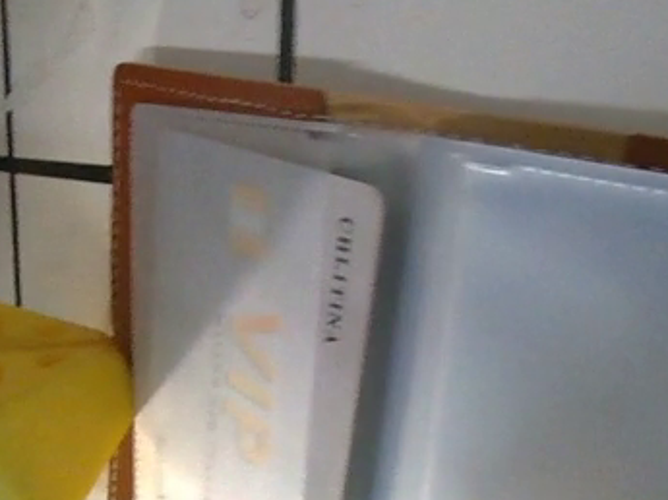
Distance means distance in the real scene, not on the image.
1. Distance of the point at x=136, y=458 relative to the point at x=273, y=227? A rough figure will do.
Approx. 7 centimeters
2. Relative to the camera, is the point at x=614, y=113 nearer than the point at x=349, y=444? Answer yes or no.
Yes
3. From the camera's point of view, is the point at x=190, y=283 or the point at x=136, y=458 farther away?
The point at x=136, y=458
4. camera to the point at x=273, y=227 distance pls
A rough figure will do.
Approx. 12 centimeters
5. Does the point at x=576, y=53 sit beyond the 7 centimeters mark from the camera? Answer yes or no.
Yes
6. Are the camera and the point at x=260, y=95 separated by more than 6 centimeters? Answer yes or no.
Yes
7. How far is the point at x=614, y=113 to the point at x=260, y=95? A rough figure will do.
Approx. 6 centimeters
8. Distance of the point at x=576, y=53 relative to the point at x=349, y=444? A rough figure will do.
Approx. 6 centimeters
